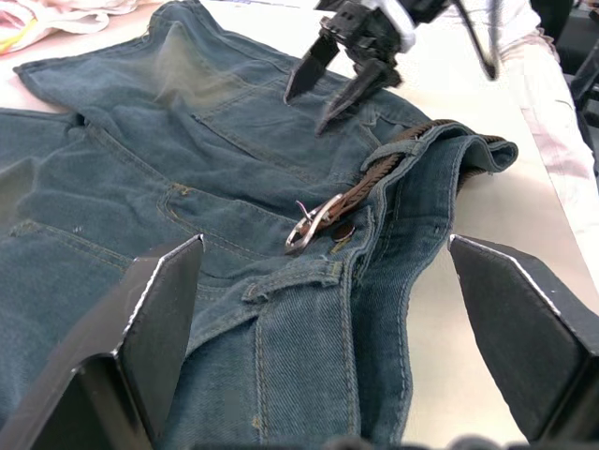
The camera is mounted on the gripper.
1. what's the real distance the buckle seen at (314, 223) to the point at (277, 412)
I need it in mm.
Around 114 mm.
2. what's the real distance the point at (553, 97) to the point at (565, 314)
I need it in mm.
Around 955 mm.
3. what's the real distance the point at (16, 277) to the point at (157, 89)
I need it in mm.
Around 235 mm.
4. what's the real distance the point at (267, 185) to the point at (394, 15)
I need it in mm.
Around 162 mm.
